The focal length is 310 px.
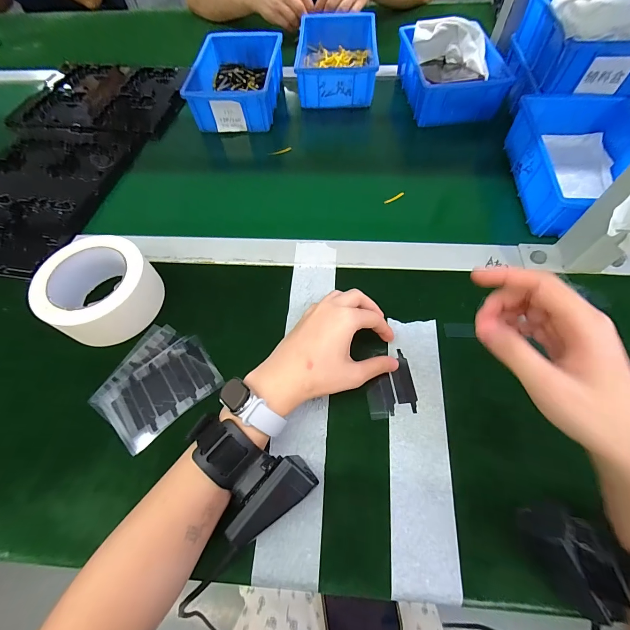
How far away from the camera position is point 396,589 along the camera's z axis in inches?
9.18

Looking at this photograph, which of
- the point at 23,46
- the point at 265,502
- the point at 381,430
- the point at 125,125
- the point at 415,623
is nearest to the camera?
the point at 265,502

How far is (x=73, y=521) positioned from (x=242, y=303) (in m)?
0.356

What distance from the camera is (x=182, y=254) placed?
400mm

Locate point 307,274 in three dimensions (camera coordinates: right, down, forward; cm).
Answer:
(-0.9, -4.9, 37.8)

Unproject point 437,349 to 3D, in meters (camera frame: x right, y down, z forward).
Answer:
(0.127, 0.036, 0.323)

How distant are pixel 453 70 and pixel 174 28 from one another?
2.540 ft

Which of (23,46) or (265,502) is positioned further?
(23,46)

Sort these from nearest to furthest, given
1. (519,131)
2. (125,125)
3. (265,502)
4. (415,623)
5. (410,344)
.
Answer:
1. (265,502)
2. (410,344)
3. (415,623)
4. (519,131)
5. (125,125)

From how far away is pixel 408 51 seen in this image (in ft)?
1.742

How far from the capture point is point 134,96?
58.9 centimetres

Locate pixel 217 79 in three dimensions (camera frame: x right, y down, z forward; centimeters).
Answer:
(-18.8, -45.5, 60.2)

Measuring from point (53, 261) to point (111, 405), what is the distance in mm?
164

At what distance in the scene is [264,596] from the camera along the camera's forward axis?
0.365 metres

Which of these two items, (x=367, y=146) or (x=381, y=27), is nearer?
(x=367, y=146)

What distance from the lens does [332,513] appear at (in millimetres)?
257

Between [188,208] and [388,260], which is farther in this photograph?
[188,208]

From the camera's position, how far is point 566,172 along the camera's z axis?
17.52 inches

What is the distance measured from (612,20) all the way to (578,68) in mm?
80

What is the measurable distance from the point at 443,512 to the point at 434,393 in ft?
0.324

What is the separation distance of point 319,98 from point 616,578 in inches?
26.19

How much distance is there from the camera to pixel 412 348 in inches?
12.80

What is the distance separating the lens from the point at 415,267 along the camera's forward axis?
1.232 feet
